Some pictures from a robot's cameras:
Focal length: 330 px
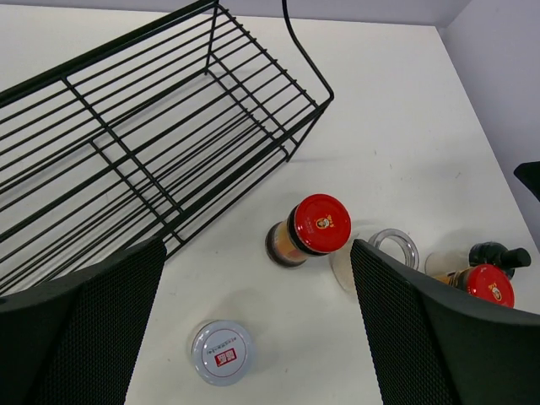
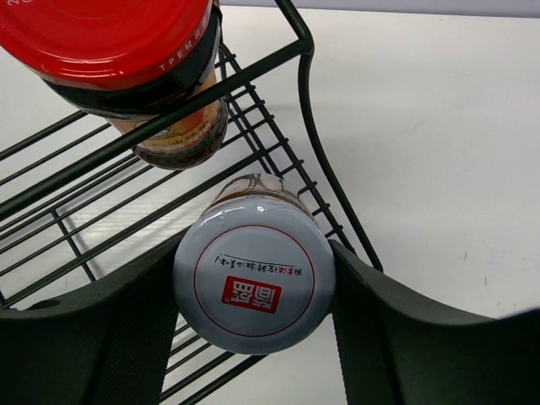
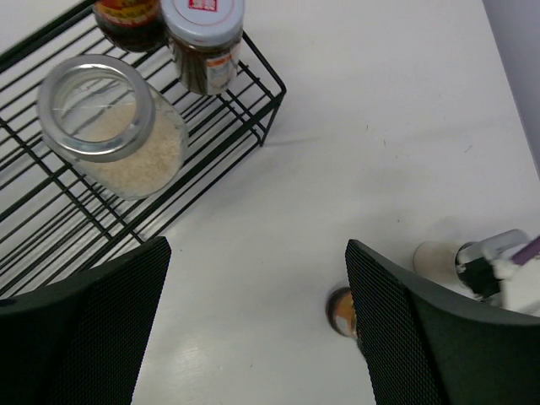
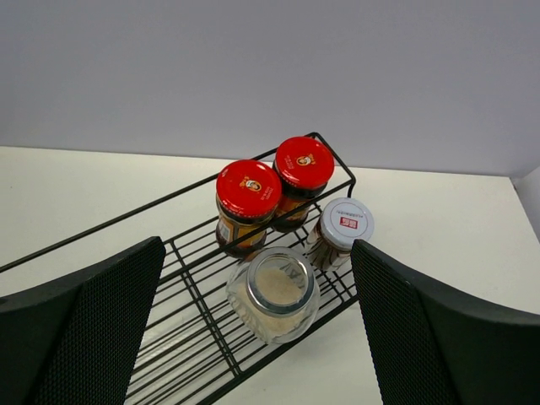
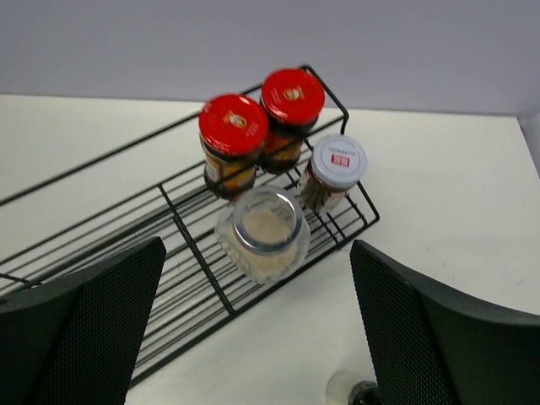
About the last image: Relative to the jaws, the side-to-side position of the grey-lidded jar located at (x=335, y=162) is 7.5 cm to the right.
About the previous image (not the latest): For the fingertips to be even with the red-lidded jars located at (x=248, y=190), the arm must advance 13.6 cm.
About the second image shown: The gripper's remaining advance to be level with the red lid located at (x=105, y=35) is 0.9 cm.
